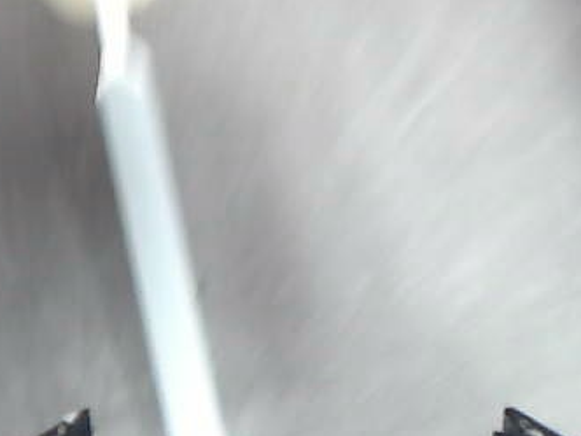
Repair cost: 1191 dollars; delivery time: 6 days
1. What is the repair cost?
The repair cost is 1191 dollars.
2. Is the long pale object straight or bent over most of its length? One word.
Straight
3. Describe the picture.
A long, pale strip runs down the left side over a streaky grey surface, with small dark tips at the two bottom corners.
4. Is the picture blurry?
Yes, the picture is quite blurry.
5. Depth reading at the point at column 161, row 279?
Its depth is about 286 millimetres.
